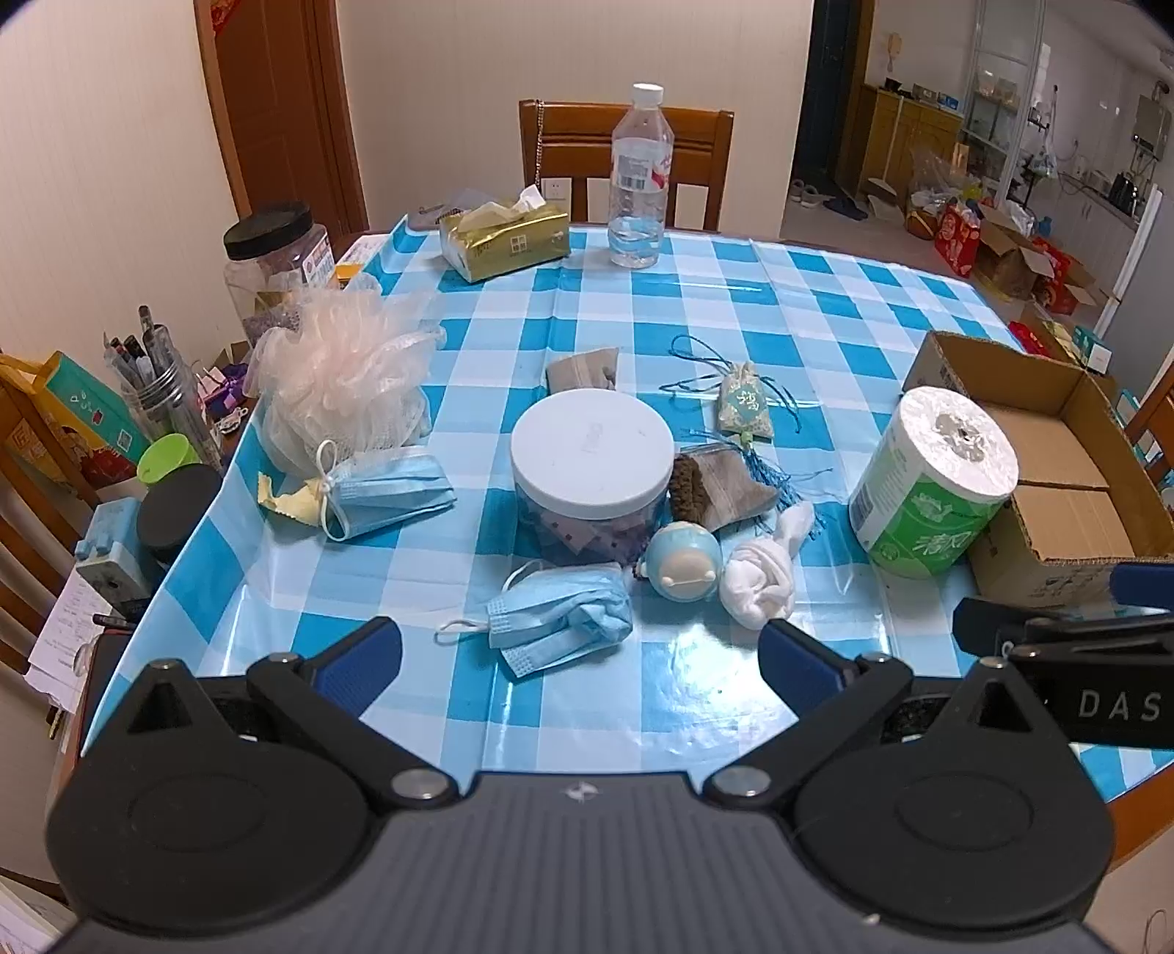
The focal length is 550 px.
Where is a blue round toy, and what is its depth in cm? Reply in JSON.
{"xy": [682, 558], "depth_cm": 30.1}
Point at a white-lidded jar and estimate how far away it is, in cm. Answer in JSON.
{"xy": [588, 452], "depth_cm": 31.5}
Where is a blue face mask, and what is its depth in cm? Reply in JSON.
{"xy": [376, 488], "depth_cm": 33.7}
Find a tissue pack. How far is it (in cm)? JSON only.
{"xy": [483, 253], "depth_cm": 55.4}
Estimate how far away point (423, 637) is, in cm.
31.1
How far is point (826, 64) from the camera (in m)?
2.61
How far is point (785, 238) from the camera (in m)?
2.39
